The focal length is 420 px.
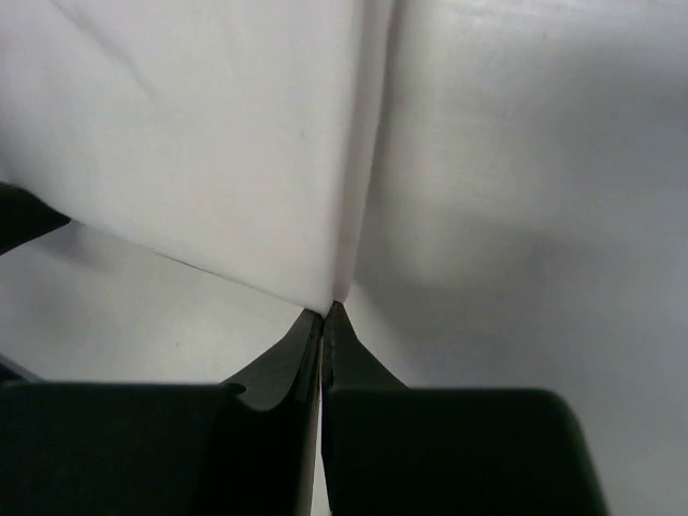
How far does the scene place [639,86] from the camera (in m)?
0.104

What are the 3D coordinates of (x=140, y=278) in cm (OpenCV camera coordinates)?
(-11.7, 0.8, 24.0)

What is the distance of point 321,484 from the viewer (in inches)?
2.60

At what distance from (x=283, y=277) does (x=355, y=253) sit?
0.136 feet

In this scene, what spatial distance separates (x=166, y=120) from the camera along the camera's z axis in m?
0.181

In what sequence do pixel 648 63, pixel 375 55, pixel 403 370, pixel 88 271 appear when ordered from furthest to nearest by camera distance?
pixel 88 271
pixel 403 370
pixel 375 55
pixel 648 63

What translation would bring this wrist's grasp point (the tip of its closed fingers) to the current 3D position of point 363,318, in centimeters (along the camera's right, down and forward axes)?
(1.4, 0.6, 2.7)

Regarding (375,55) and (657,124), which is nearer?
(657,124)

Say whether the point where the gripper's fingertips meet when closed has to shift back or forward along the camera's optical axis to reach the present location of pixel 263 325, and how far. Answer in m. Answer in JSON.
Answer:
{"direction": "forward", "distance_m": 0.059}

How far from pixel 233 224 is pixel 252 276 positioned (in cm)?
2.6

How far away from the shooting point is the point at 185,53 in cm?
16.1

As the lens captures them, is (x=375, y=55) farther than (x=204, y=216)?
No

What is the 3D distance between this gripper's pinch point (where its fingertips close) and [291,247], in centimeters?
4.1

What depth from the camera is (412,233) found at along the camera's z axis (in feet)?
0.491

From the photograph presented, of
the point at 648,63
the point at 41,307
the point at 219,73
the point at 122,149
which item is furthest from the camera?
the point at 41,307

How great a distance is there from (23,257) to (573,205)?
1.115 feet

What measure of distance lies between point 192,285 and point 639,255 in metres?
0.193

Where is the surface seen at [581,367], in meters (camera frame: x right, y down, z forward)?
(0.081, 0.035, 0.143)

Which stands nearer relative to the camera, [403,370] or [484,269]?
[484,269]

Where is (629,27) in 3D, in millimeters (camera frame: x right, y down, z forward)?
(68, -57, 100)

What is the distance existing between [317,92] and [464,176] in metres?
0.057

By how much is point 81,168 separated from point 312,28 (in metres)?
0.155

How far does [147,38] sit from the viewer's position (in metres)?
0.165

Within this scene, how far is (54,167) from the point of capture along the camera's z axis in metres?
0.225

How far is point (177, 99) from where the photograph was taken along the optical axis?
0.173 m

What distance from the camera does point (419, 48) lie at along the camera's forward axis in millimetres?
122

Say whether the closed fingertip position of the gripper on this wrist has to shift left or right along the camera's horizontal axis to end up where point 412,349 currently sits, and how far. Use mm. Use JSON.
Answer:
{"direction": "right", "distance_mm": 34}
